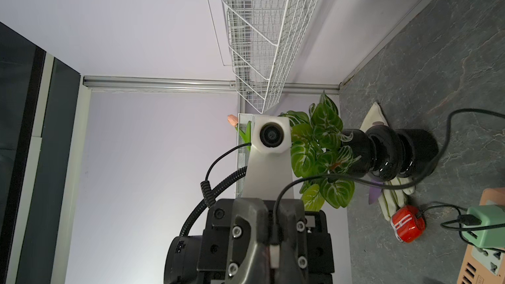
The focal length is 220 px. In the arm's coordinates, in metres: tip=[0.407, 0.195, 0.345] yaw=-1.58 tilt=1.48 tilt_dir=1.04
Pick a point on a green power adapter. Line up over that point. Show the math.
Green power adapter: at (498, 238)
Spot straight below the gripper: right of the picture
Offset right in the picture ≈ -0.135 m
Offset up in the picture ≈ -0.050 m
Picture right, in the arm's axes = (cos(yaw), sin(yaw)) = (cos(-1.58), sin(-1.58)) = (-0.009, -1.000)
Picture up, in the arm's axes = (-sin(yaw), cos(yaw)) = (1.000, -0.009)
Move = offset right × picture right + offset up × picture up = -0.135 × (-0.009, -1.000) + (-0.050) × (1.000, -0.009) = (-0.049, 0.135) m
New position = tip + move = (0.407, 0.195) + (-0.049, 0.135) = (0.358, 0.330) m
Distance to move = √((-0.049)² + 0.135²) = 0.144 m
Already lined up (within 0.02 m)? 0.144 ≥ 0.02, so no
